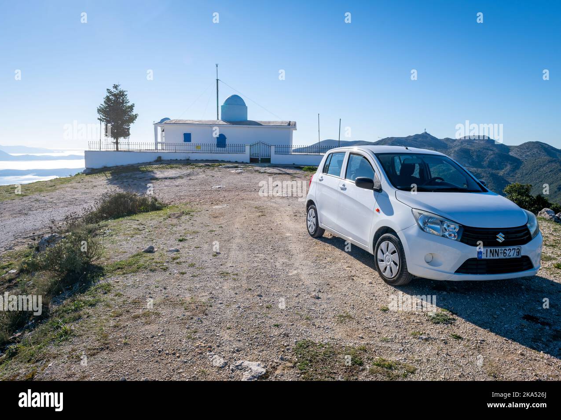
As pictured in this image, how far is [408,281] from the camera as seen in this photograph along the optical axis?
4.83 m

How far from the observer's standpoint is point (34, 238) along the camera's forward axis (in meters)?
9.91

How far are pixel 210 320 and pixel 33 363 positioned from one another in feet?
5.74

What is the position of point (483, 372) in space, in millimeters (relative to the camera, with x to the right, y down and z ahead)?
(1819, 1458, 3095)

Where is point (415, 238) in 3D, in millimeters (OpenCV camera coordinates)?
(1754, 374, 4509)

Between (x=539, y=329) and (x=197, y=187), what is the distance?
1589 cm

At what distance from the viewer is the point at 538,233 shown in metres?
4.68

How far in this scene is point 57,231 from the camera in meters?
10.1

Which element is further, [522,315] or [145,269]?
[145,269]

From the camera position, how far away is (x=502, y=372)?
3096mm

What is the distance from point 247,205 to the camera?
40.4ft

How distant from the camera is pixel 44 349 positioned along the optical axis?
363 cm

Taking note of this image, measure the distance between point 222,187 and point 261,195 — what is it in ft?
11.1

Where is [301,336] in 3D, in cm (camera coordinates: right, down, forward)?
(22, 137, 376)

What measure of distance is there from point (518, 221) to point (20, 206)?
18.8 m

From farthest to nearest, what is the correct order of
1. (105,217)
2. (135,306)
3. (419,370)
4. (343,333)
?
(105,217) → (135,306) → (343,333) → (419,370)

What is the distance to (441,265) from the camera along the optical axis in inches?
171

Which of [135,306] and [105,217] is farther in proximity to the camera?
[105,217]

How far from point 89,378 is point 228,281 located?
246 centimetres

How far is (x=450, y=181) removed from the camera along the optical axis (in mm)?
5687

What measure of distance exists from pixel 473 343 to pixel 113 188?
767 inches

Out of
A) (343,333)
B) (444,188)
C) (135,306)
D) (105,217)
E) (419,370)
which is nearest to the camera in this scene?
(419,370)

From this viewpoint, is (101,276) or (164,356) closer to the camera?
(164,356)
